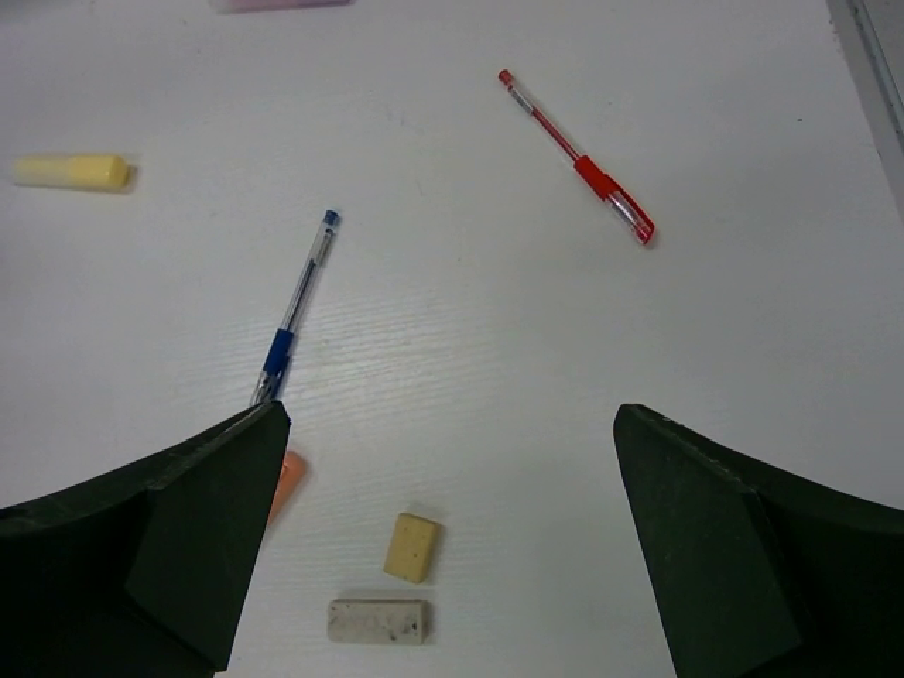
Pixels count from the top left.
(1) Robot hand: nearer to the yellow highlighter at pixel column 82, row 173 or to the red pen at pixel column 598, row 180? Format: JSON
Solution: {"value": "red pen"}
